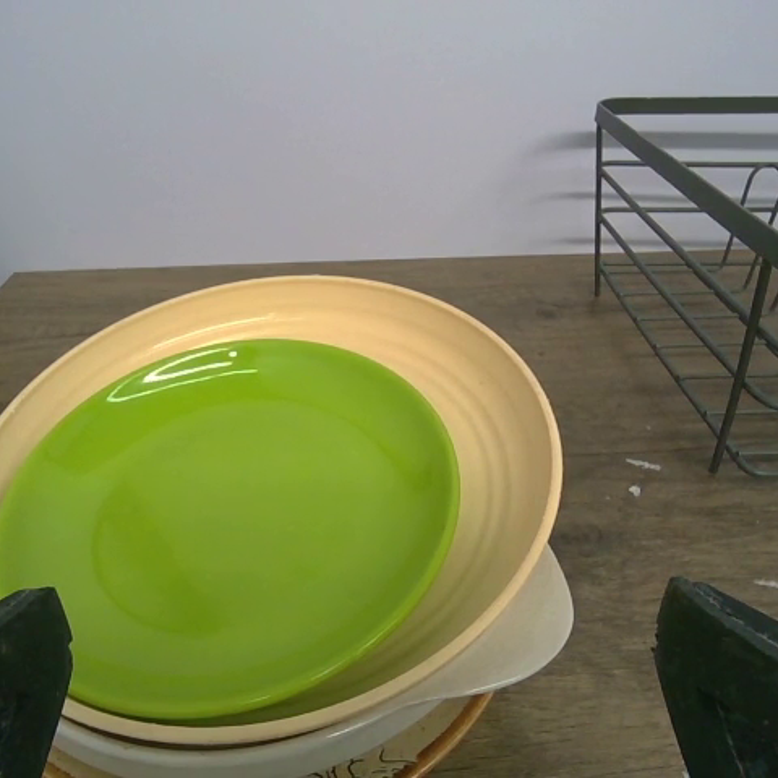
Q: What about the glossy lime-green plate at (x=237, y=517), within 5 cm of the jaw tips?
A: no
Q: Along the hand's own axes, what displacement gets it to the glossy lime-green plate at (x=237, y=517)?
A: left 4.1 cm / down 5.8 cm / forward 10.7 cm
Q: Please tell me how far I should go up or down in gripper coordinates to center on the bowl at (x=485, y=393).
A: down 2.7 cm
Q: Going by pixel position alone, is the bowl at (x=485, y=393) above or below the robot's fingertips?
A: above
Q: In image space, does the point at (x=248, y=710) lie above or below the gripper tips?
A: below
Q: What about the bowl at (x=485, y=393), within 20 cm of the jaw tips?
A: yes
